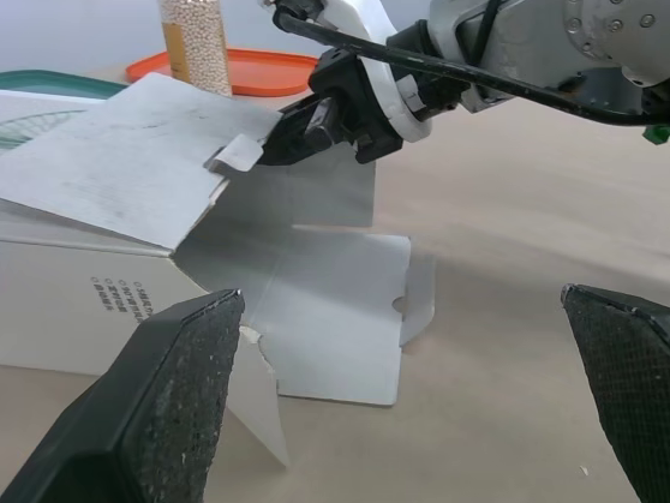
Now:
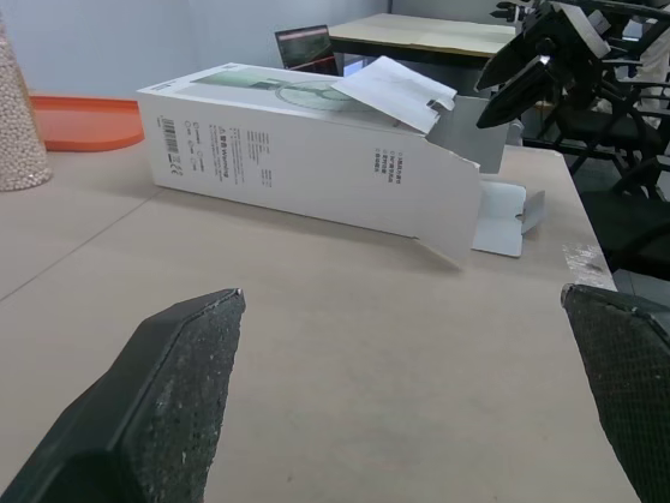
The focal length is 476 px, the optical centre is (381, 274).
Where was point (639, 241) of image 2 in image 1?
out of view
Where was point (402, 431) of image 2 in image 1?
[499, 352]
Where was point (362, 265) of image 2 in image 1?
[486, 215]
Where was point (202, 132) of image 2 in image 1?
hidden
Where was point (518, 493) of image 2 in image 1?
[597, 421]
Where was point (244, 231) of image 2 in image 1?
[384, 174]
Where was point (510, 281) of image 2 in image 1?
[634, 248]
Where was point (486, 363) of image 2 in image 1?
hidden
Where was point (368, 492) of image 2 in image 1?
[459, 390]
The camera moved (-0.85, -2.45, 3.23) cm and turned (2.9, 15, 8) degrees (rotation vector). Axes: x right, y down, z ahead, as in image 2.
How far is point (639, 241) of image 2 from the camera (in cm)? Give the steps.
Match in image 1: out of view, so can't triangulate
Depth ≈ 95.6 cm
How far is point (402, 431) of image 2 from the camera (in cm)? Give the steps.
Match in image 1: (499, 352)
Lens distortion: small
With the camera's turn undone = (499, 352) rotated by (-2.9, -15, -8) degrees = (384, 366)
Parallax in y = 366 − 431 = -65 px
Pixels from centre = 366 − 274 = 92 px
Depth = (focal length × move down − pixels from centre × move ahead) / parallax = (476 × (-2.45) − 92 × 3.23) / (-65) = (-1166.2 − 297.16) / (-65) = -1463.36 / (-65) = 22.5 cm
